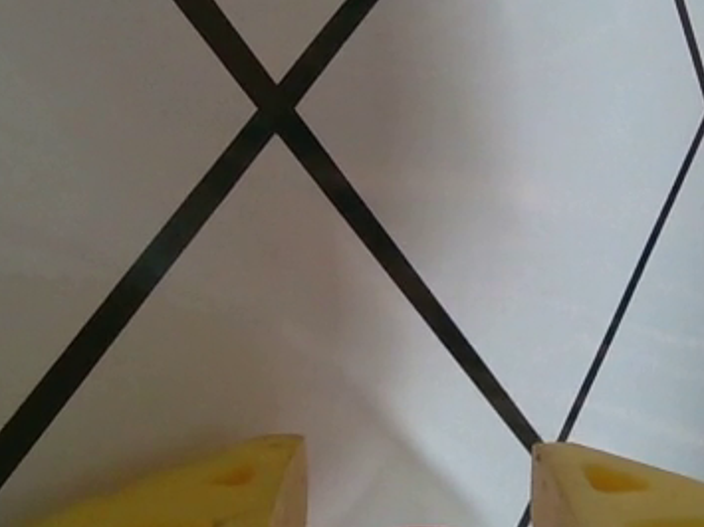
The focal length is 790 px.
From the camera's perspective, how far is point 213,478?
0.08 metres

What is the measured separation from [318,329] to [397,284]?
1.6cm

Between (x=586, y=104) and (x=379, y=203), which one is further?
(x=586, y=104)

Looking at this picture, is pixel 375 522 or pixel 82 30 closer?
pixel 82 30

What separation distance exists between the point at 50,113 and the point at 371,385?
60 mm

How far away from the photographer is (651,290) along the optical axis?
182 millimetres

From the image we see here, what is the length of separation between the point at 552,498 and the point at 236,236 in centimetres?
4.6

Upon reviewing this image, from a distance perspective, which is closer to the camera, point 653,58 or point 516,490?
point 516,490

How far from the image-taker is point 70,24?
76 millimetres

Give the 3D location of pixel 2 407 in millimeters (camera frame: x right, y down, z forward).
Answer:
(-33, 14, 79)

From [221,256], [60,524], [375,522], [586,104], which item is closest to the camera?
[60,524]

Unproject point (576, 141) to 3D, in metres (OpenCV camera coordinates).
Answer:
(0.043, -0.023, 0.147)

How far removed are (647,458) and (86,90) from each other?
0.17 metres

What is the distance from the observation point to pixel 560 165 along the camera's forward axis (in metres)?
0.14

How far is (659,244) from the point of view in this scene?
7.13 inches

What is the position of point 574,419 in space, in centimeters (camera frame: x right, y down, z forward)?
(4.6, 3.2, 16.3)

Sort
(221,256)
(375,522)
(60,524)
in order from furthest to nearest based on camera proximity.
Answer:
(375,522) > (221,256) > (60,524)

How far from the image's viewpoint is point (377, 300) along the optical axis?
0.375ft

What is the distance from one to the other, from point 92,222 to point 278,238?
0.03 m

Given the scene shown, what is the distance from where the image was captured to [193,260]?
9.1cm

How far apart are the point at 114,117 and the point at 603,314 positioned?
0.388 feet

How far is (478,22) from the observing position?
0.12 metres

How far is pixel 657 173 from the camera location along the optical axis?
0.17 m
